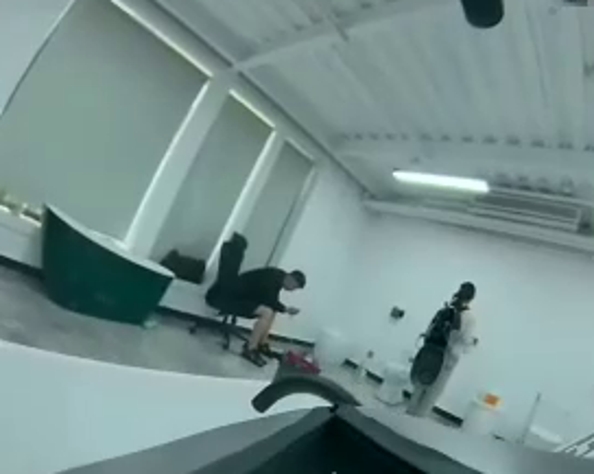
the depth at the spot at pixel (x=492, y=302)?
The scene depth at the spot at pixel (x=492, y=302) is 3.92 meters.
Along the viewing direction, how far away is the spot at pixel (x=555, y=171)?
The scene depth at the spot at pixel (x=555, y=171) is 2.65 meters.
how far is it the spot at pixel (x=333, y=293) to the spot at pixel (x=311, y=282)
distance from the spot at pixel (x=333, y=293) to the spot at pixel (x=311, y=282) is roughly 0.55 meters
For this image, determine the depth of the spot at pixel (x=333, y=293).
In camera coordinates, the spot at pixel (x=333, y=293) has a depth of 5.27 meters.
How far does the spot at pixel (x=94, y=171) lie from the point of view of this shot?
The distance from the camera to the spot at pixel (x=94, y=171) is 3.06 meters.
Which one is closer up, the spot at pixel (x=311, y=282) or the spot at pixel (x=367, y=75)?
When the spot at pixel (x=311, y=282) and the spot at pixel (x=367, y=75) are compared by distance to the camera, the closer is the spot at pixel (x=367, y=75).
